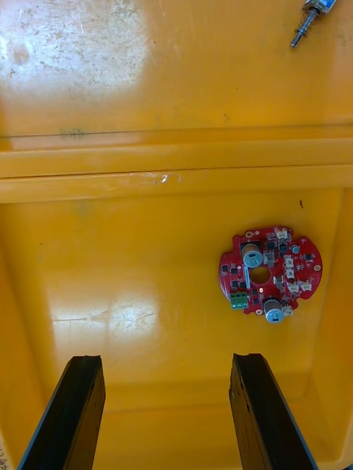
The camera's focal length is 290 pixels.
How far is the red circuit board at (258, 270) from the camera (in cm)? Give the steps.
Physical span ≈ 9.1 cm
Endpoints: (219, 270), (321, 270)
Apparent span = 321 − 219 = 102 px
Depth = focal length × physical span ÷ apparent span = 290 × 9.1 ÷ 102 = 25.9 cm
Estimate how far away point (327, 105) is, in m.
0.222
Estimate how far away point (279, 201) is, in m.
0.249
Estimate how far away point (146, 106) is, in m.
0.218
